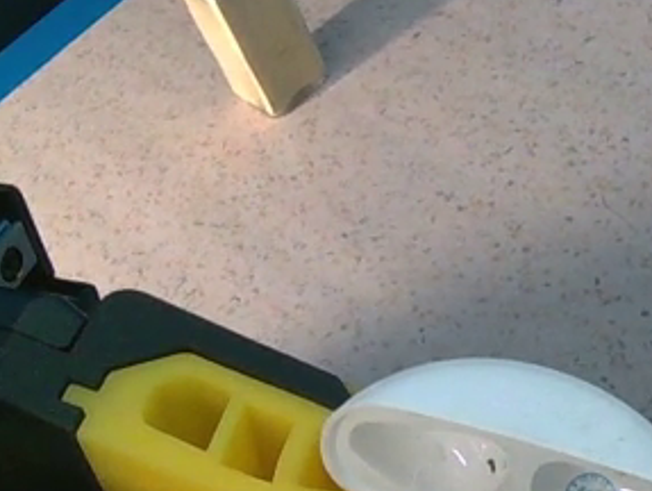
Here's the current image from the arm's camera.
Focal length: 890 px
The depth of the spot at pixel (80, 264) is 48.1 centimeters.
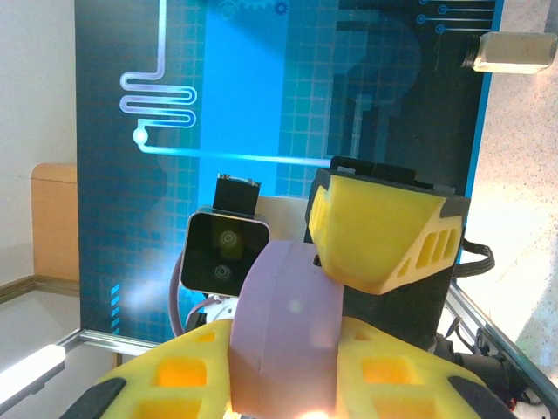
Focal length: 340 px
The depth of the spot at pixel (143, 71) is 81.9 centimeters.
